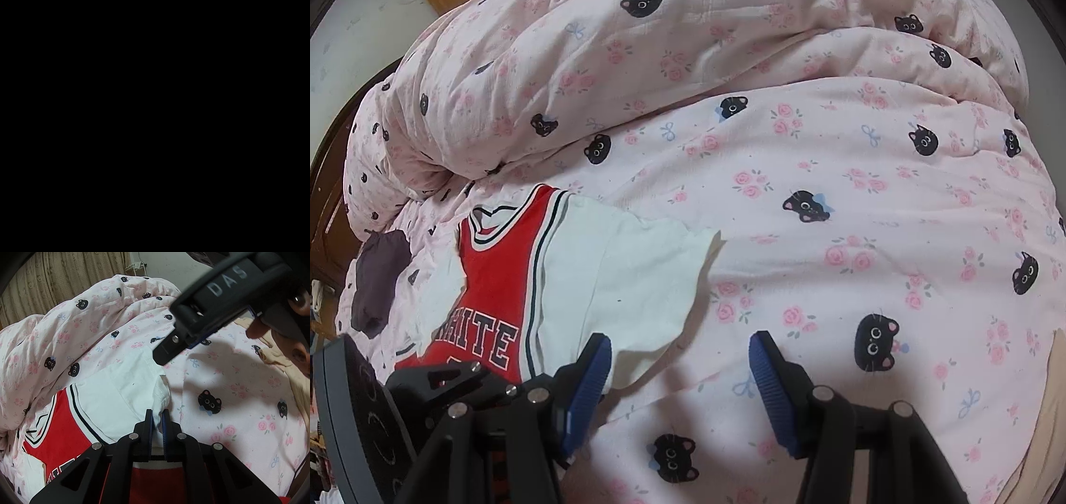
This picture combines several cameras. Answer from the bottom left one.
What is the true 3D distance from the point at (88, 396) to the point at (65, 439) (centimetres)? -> 7.6 centimetres
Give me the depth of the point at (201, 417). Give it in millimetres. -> 124 millimetres
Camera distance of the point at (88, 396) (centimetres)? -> 15.9 centimetres
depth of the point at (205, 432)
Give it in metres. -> 0.112 metres
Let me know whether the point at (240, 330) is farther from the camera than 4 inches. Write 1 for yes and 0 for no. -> 1
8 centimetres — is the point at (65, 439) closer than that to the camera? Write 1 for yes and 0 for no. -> 0
